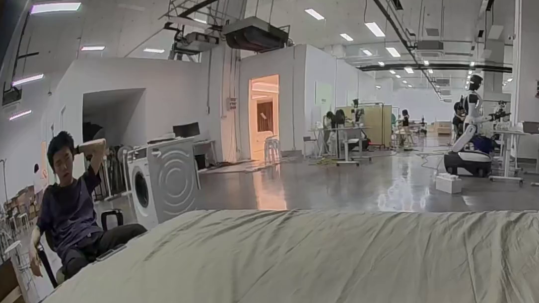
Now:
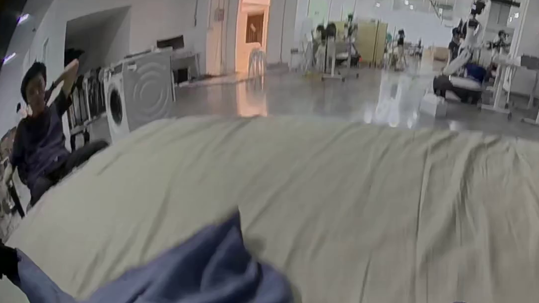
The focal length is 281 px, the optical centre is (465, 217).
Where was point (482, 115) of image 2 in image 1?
[495, 186]
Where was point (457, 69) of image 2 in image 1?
[464, 144]
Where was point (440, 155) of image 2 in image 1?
[477, 238]
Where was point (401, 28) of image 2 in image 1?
[404, 108]
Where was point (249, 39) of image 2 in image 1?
[261, 127]
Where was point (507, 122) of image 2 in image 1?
[519, 189]
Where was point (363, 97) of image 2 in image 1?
[377, 180]
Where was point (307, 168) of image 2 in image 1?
[364, 262]
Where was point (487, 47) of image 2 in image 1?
[489, 118]
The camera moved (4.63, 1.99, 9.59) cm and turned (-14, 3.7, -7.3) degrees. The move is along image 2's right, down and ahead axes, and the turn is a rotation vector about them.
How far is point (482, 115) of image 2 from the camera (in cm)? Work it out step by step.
In image 1: (495, 186)
Lens distortion: small
Without the rotation = (495, 186) rotated by (14, -3.7, 7.3) degrees = (486, 117)
Shift in x = 486 − 482 = 4 px, too small to triangulate
Depth by eye ≈ 334.6 cm
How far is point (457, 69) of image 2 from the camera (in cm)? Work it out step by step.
In image 1: (464, 144)
Lens distortion: too large to triangulate
Depth by eye ≈ 362.1 cm
